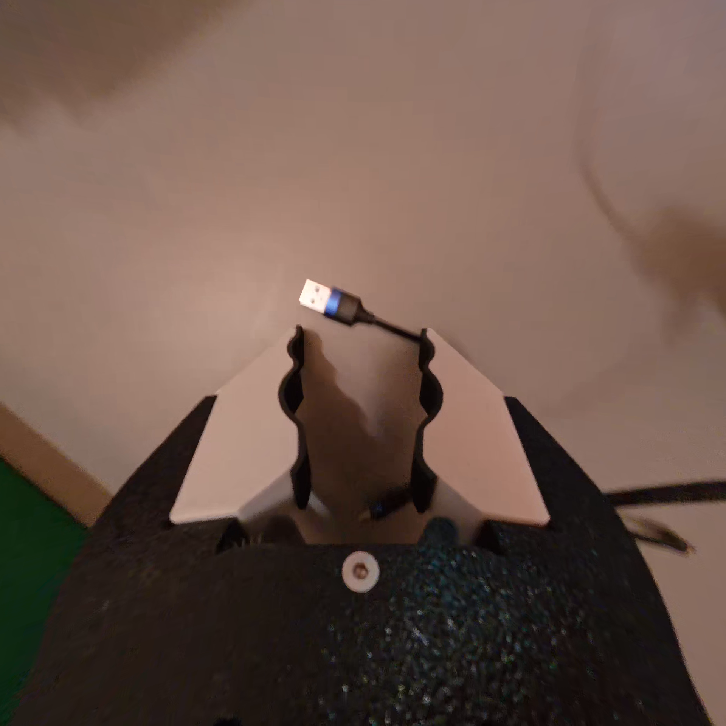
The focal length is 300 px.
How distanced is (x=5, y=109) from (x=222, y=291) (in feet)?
0.387

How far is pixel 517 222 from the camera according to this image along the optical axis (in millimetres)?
159

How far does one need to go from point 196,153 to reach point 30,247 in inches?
3.43

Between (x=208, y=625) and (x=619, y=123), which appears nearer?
(x=208, y=625)

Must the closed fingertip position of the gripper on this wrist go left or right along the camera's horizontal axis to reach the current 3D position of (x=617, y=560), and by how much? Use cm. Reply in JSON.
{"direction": "right", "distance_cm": 4.6}

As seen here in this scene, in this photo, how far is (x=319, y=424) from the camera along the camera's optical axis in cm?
15.7

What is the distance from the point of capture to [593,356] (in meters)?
0.168

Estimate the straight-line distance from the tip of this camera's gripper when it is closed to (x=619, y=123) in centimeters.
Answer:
17.5

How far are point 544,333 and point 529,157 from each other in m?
0.091

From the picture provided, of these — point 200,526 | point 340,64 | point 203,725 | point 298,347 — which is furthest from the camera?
point 340,64

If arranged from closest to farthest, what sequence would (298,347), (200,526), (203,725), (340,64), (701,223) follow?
(203,725) → (200,526) → (298,347) → (340,64) → (701,223)

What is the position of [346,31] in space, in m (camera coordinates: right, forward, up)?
(-0.008, 0.145, 0.157)

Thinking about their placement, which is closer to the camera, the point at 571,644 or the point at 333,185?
the point at 571,644

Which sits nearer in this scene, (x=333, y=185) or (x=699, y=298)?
(x=333, y=185)

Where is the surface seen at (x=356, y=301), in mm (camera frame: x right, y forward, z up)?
(-3, 150, 30)

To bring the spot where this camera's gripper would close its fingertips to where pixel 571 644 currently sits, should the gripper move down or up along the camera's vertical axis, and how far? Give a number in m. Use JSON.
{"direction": "down", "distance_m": 0.054}

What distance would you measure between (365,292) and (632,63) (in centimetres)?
18.3

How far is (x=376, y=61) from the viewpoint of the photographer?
147mm

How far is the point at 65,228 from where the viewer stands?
14.0 cm

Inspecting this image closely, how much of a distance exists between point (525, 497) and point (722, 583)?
241 millimetres

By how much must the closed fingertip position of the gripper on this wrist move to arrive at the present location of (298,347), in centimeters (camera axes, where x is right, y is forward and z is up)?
(-2.5, -3.6, -0.9)

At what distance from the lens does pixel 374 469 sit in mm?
162

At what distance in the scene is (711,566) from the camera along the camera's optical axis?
0.183 metres

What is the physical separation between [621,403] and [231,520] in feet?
0.672

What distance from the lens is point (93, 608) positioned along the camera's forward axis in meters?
0.049

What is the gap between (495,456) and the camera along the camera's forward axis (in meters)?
0.075

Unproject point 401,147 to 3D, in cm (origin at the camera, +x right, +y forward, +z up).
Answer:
(1.9, 15.1, 10.7)
